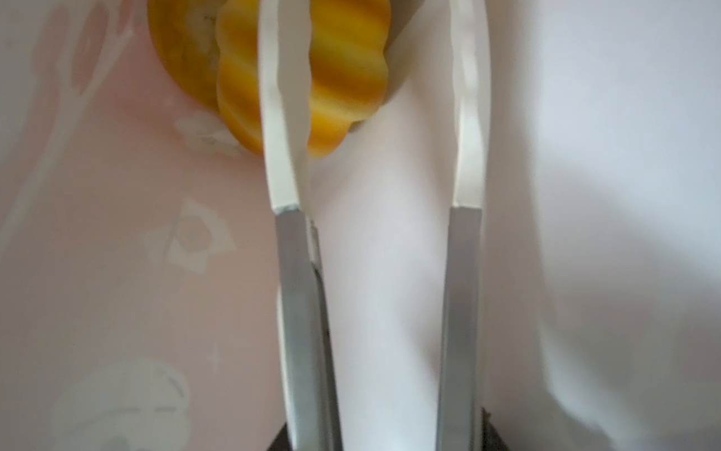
**Question:** Under 10 inches from the camera, the surface at (308, 95)?
**Answer:** Yes.

**Question:** Tell me which of the striped yellow croissant and the surface at (625, 195) is more distant from the lens.
**Answer:** striped yellow croissant

